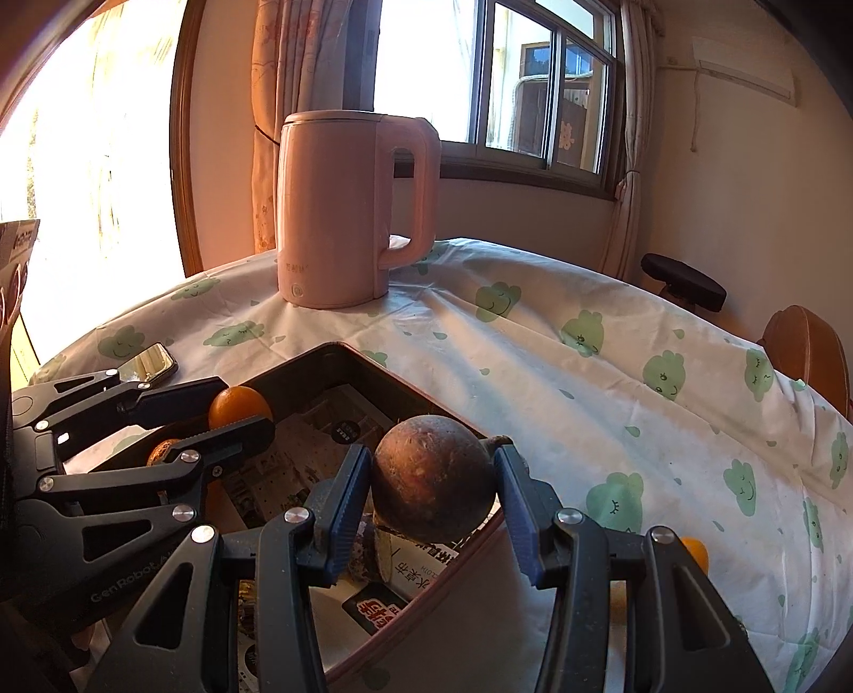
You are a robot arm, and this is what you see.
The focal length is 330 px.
Q1. Tell me the distance between the camera and the big reddish-brown round fruit at (433,484). Measure in millimetres. Answer in JSON.
A1. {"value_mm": 98}

Q2. Planning a pinch grasp: is the big reddish-brown round fruit at (433,484) narrower than the 100 mm finger gap? Answer in JSON.
A2. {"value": true}

Q3. how far is the brown-yellow fruit at (238,403) from the big reddish-brown round fruit at (433,484) in real life
Measure in millimetres. Answer in JSON.
A3. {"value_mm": 99}

